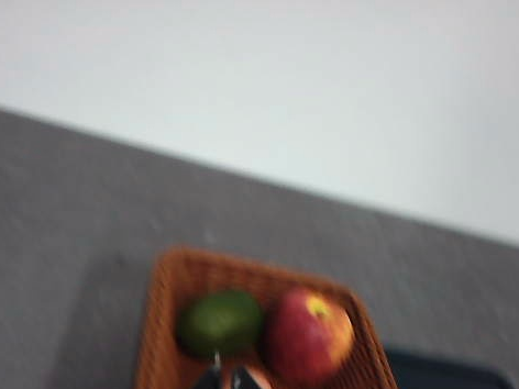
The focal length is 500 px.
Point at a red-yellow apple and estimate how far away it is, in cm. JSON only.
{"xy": [310, 330], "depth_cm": 39.1}
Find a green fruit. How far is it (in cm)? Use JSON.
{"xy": [222, 323], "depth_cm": 39.2}
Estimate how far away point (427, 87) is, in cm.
69.7
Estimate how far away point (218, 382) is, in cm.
11.9
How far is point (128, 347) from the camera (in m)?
0.425
